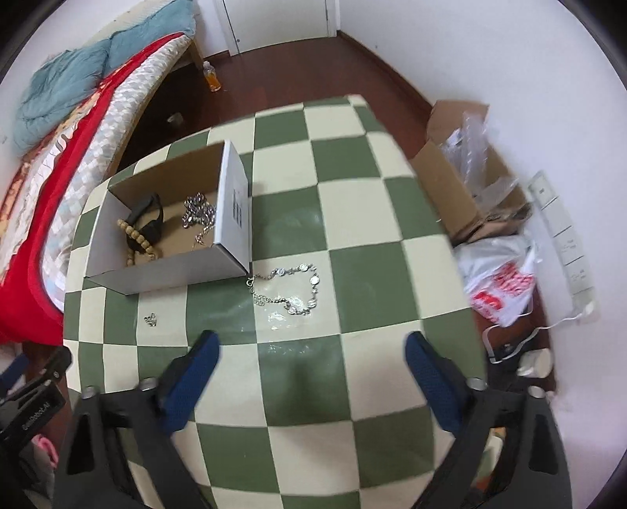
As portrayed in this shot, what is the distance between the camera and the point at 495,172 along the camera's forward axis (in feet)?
1.895

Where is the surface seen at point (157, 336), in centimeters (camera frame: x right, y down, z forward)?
(-16.8, 7.6, 21.6)

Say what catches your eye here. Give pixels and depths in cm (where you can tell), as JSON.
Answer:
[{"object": "cardboard carton", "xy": [463, 188], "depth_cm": 52.8}, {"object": "white plastic bag", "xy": [498, 286], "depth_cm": 46.9}, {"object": "green-and-cream checkered table", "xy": [352, 219], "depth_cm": 24.2}, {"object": "silver coin bracelet", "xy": [292, 288]}, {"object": "wooden bead bracelet", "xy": [137, 235]}, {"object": "white cardboard box", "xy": [165, 274], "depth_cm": 19.7}]

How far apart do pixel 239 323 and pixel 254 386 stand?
2.38 inches

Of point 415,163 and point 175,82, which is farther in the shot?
point 175,82

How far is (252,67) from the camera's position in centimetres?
122.7

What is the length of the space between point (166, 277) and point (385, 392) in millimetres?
228

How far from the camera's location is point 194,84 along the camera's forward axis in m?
1.243

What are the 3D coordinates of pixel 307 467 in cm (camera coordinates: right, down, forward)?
(-0.4, 18.3, 16.4)

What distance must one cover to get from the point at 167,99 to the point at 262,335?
1.909m

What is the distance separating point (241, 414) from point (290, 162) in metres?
0.281

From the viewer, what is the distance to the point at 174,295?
0.753 feet

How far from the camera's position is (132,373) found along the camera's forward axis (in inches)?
7.94

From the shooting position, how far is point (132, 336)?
0.711 feet

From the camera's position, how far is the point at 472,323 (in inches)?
7.70

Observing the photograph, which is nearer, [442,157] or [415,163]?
[442,157]

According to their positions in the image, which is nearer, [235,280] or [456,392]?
[456,392]

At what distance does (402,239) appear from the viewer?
231mm
